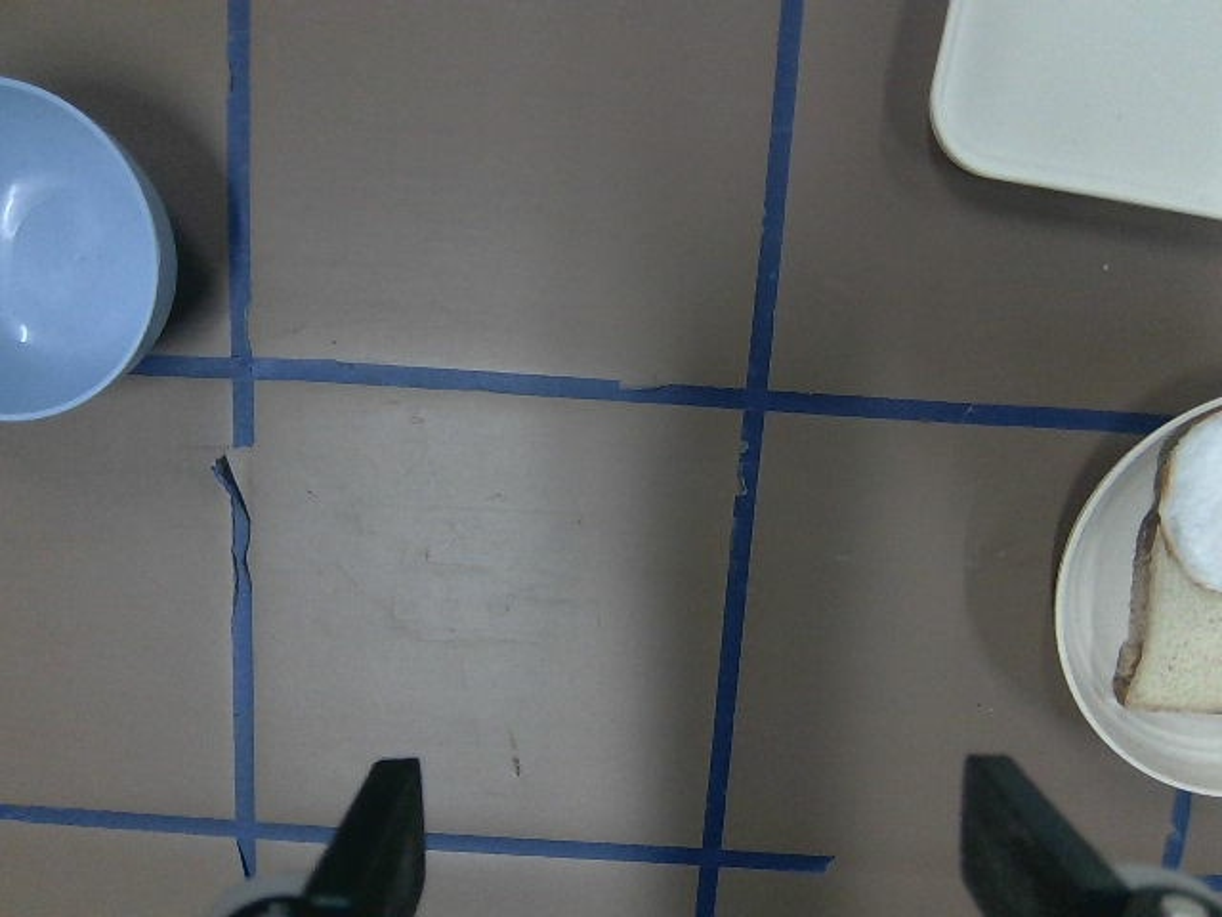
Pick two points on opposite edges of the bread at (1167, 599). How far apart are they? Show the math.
True size: about 13.0 cm
Endpoints: (1167, 442), (1167, 709)
Size in the image = 709 - 442 = 267 px
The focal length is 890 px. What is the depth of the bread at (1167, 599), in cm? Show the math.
Distance = focal length * true size / size in the image = 890 * 13.0 / 267 = 43.3 cm
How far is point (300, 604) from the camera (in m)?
0.432
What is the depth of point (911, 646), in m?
0.437
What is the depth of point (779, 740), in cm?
44.5
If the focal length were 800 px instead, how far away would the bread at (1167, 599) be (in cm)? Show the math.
Distance = focal length * true size / size in the image = 800 * 13.0 / 267 = 39.0 cm
